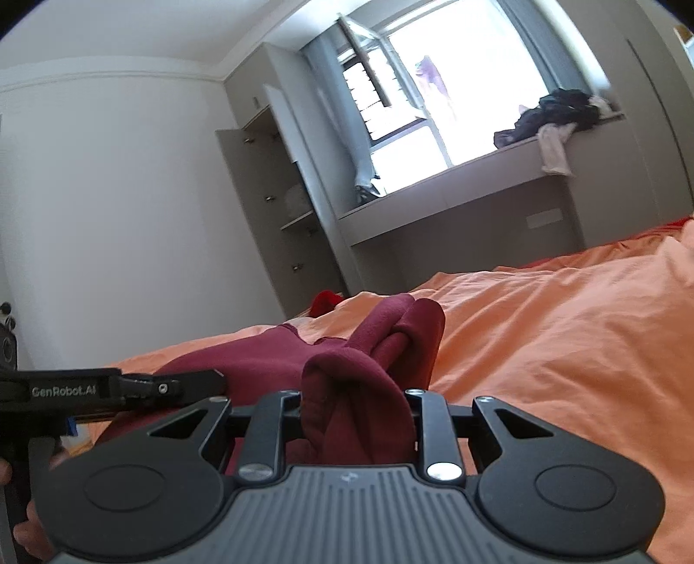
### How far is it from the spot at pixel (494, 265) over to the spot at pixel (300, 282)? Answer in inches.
55.4 inches.

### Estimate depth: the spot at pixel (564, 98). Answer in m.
1.125 meters.

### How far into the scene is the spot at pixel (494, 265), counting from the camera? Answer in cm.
207.6 centimeters.

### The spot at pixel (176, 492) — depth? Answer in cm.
4.6 centimeters.

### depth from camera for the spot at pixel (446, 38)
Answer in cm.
194.5 centimeters.

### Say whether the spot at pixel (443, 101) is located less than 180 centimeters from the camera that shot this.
No.

